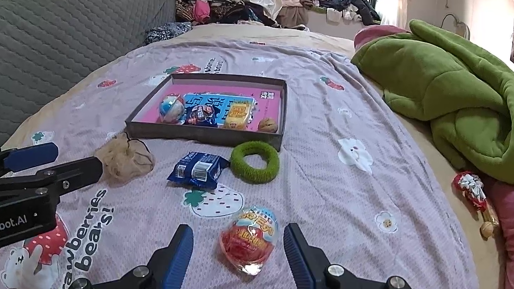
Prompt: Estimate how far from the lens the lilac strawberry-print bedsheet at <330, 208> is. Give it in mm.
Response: 260

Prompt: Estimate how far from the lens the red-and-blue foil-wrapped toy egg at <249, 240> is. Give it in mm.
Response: 189

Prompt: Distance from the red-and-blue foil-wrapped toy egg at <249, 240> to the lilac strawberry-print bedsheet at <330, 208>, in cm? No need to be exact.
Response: 13

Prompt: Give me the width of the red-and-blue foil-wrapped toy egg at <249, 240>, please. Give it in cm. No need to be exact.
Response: 5

